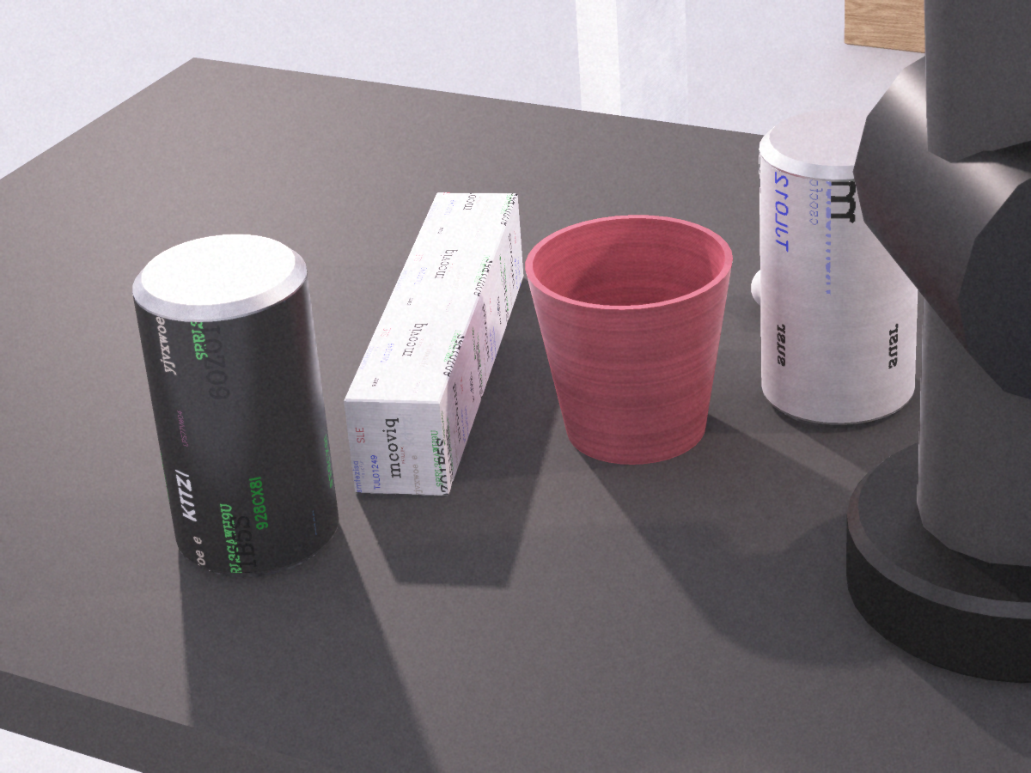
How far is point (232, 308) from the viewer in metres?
0.789

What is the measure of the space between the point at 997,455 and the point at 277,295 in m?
0.267

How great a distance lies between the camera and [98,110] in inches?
140.17

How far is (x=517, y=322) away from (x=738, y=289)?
0.354 feet

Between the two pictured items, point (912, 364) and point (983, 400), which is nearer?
point (983, 400)

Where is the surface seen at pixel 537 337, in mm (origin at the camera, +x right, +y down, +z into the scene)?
(10, -23, 1003)

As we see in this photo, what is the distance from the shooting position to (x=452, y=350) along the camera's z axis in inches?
35.57

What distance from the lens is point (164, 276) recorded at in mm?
810

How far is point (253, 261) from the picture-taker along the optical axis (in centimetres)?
81.7

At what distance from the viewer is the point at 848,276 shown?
2.873 ft

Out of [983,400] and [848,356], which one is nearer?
[983,400]

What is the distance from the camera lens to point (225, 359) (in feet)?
2.610

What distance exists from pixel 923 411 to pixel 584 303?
0.152 m

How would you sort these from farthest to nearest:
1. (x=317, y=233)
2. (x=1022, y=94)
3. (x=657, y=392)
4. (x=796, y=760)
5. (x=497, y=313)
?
1. (x=317, y=233)
2. (x=497, y=313)
3. (x=657, y=392)
4. (x=796, y=760)
5. (x=1022, y=94)

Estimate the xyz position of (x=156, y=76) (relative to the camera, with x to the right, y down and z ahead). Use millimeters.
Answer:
(-612, -528, 3674)

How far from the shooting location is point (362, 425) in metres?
0.879

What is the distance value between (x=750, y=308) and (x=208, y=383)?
1.023 ft

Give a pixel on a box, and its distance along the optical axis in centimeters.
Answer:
(435, 347), 90.7 centimeters
